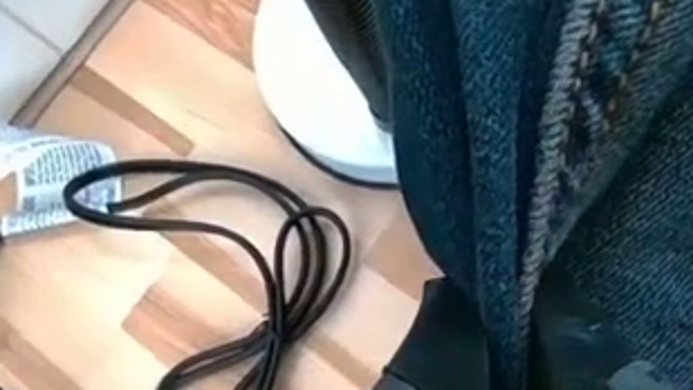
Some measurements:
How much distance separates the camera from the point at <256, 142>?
Roughly 355mm.

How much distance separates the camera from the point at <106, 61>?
Roughly 388mm.

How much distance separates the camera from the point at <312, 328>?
Roughly 319mm.

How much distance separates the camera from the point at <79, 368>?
Roughly 340mm.

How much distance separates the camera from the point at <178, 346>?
Roughly 332mm.

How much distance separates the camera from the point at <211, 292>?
Roughly 336mm.

